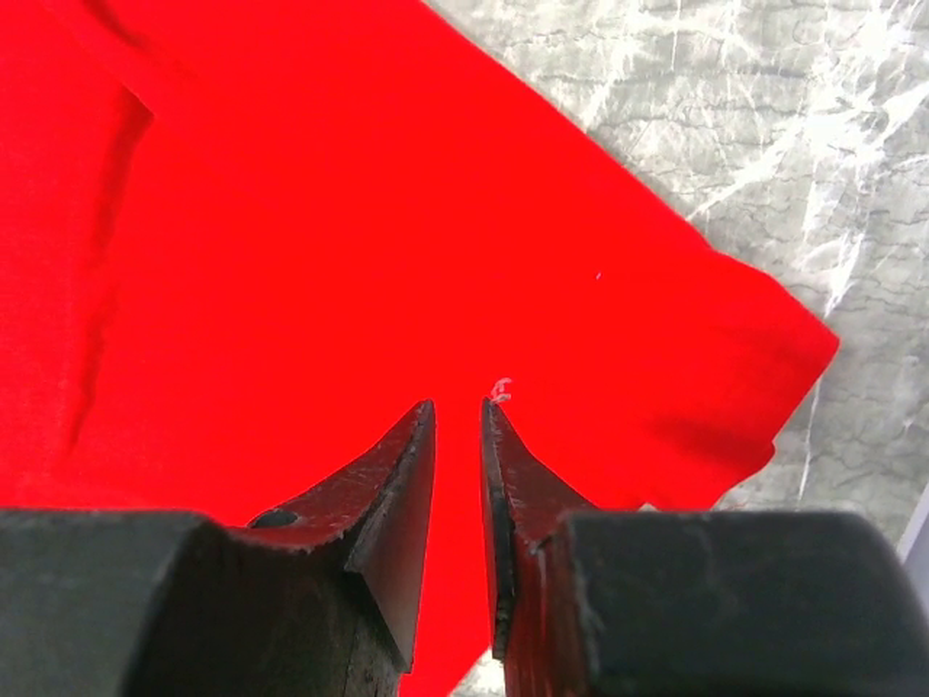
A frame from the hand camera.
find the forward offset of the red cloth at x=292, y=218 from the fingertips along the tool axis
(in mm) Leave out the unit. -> 110
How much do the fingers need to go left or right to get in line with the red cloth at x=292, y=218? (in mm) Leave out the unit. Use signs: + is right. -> -72
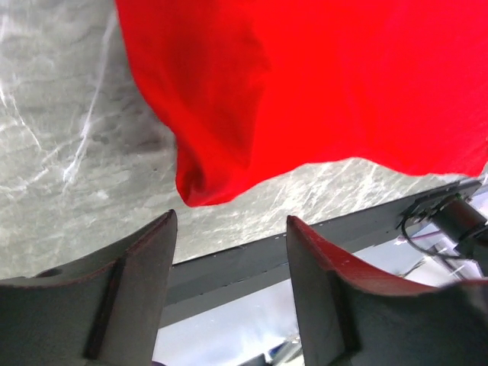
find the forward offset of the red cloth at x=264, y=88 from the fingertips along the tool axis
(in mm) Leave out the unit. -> 71
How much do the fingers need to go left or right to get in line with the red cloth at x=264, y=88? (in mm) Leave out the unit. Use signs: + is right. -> 18
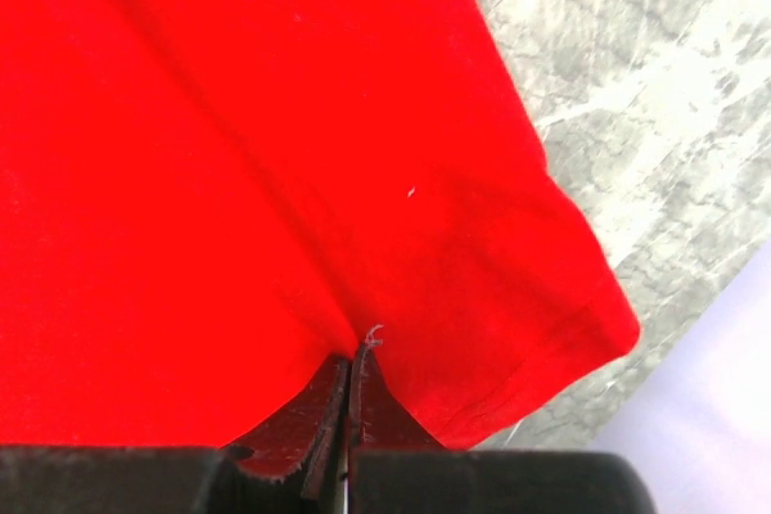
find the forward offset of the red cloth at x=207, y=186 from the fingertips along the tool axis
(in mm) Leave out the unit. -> 15
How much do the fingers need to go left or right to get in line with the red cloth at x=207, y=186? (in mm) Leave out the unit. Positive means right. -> -33
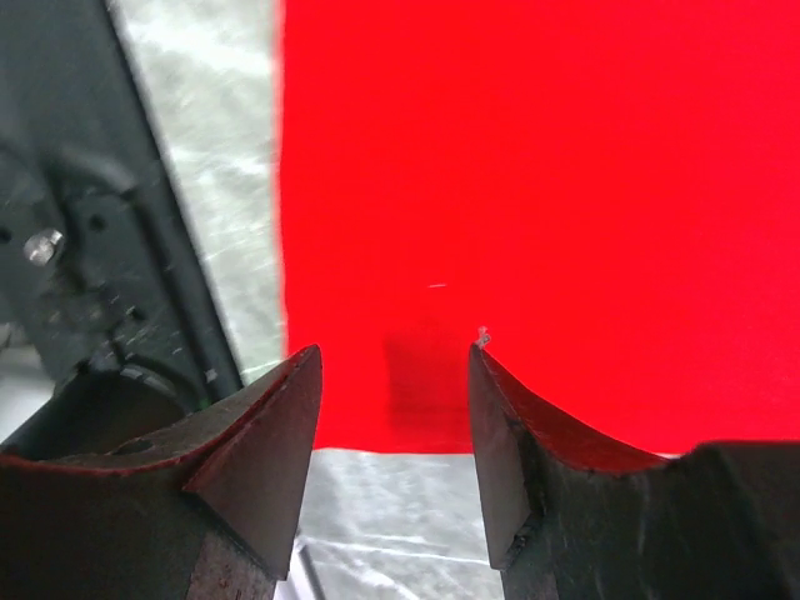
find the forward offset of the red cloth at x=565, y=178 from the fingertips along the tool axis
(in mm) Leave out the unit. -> 64
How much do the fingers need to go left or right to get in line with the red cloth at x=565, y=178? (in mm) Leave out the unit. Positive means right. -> 60
